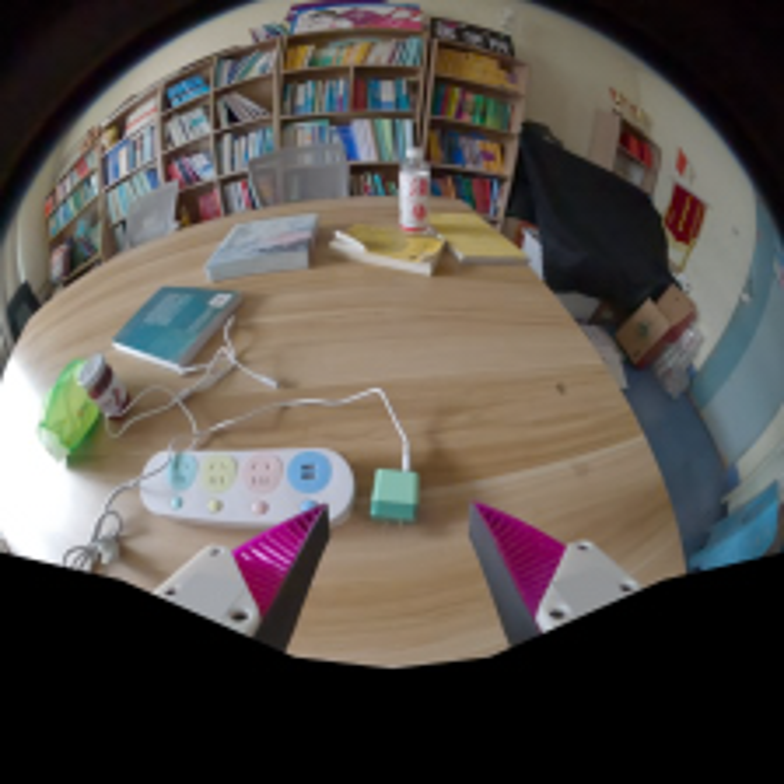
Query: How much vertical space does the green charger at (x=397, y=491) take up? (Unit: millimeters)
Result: 29 mm
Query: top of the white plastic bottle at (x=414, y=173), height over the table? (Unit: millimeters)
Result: 204 mm
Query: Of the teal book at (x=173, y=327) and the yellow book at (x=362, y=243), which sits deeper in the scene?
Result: The yellow book
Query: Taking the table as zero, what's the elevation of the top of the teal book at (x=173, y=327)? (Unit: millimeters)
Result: 21 mm
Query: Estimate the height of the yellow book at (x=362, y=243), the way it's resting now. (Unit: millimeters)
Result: 44 mm
